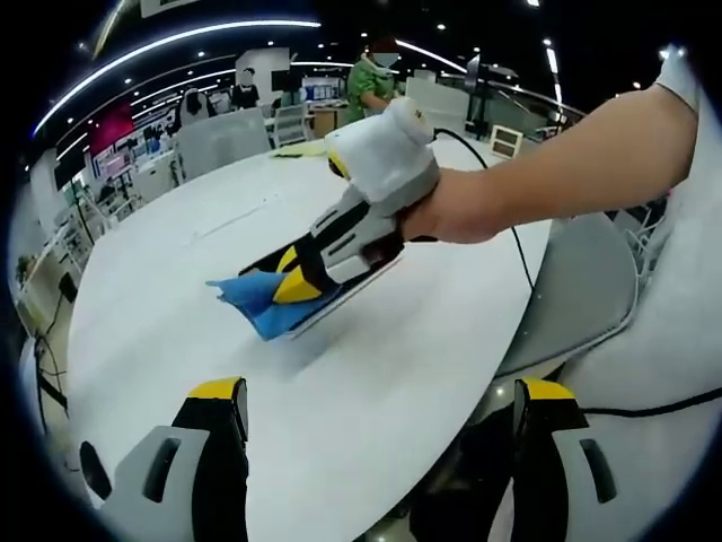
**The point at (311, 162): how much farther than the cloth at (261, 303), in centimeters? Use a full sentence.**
The distance from the camera to the point at (311, 162) exceeds that to the cloth at (261, 303) by 58.3 centimeters.

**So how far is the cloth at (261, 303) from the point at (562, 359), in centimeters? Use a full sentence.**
The distance separating the cloth at (261, 303) and the point at (562, 359) is roughly 31.6 centimeters.

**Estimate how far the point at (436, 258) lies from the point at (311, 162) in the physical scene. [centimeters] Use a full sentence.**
The distance from the point at (311, 162) to the point at (436, 258) is 64.7 centimeters.

